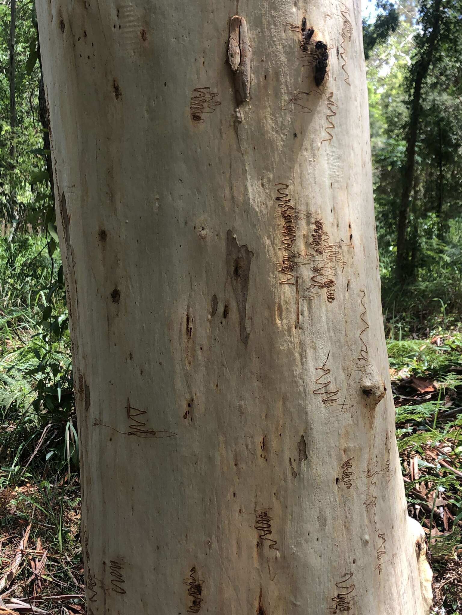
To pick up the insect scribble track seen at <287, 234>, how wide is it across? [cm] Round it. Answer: My estimate is 2cm.
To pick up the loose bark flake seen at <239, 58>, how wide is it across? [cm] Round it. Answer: My estimate is 3cm.
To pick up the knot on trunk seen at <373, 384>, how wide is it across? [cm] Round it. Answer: My estimate is 4cm.
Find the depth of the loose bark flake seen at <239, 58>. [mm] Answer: Depth: 960mm.
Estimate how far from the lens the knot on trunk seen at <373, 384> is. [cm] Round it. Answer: It's about 104cm away.
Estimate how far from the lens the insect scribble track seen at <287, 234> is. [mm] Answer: Depth: 992mm.
